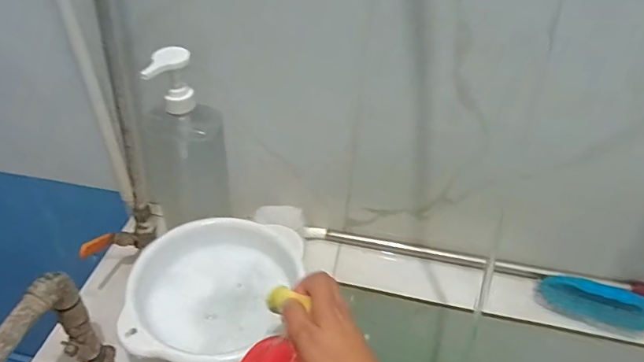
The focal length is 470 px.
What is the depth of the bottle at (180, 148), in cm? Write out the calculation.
Endpoints: (174, 46), (190, 222)
Actual span ≈ 21.7 cm
Apparent span = sqrt((190 - 174)^2 + (222 - 46)^2) = 177 px
Depth = focal length * actual span / apparent span = 470 * 21.7 / 177 = 57.6 cm
